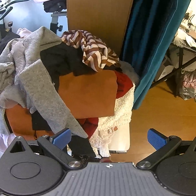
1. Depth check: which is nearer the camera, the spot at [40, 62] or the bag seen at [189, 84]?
the spot at [40, 62]
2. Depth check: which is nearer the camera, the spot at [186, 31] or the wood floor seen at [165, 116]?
the spot at [186, 31]
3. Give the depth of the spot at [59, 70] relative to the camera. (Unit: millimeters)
around 393 millimeters
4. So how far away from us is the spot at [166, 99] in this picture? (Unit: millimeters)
around 1221 millimeters
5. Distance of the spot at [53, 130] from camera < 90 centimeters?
yep
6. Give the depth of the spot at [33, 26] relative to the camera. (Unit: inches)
around 41.3 inches
